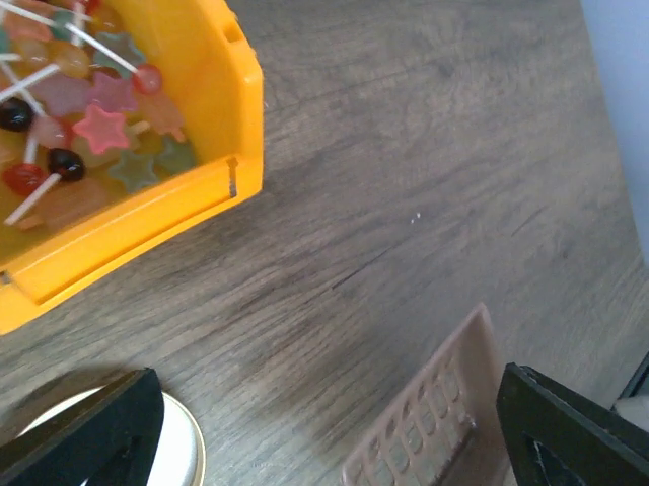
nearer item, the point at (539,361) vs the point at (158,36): The point at (158,36)
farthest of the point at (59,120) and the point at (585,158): The point at (585,158)
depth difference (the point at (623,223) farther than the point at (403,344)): 0.186 metres
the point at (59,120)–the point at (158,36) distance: 0.056 metres
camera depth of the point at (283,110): 0.237 metres
